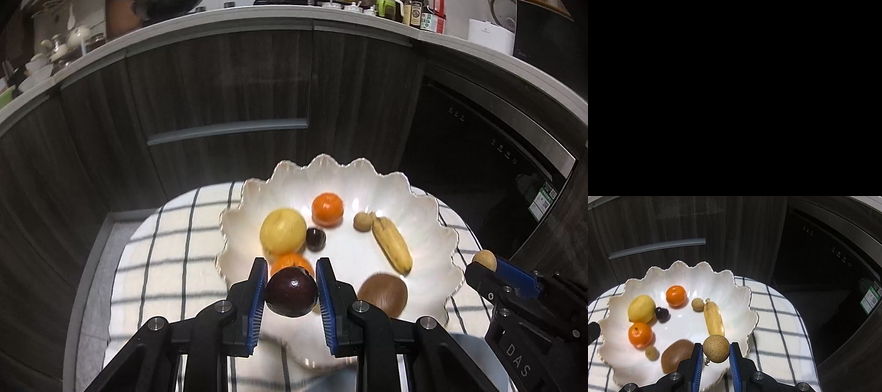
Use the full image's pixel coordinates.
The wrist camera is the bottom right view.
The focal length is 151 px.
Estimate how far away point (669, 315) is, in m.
0.309
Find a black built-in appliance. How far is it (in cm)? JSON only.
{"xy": [835, 276], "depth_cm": 36.7}
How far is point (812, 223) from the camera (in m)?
0.420
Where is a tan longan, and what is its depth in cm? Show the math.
Location: (716, 350)
Opposite edges: (716, 334), (716, 363)
Size in the image = 363 - 334 = 29 px
True size ≈ 2.3 cm
Distance = focal length * true size / size in the image = 151 * 2.3 / 29 = 12.0 cm
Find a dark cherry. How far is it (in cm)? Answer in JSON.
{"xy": [662, 314], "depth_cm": 28.4}
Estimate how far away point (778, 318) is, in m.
0.308
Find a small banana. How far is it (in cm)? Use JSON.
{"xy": [713, 321], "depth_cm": 26.5}
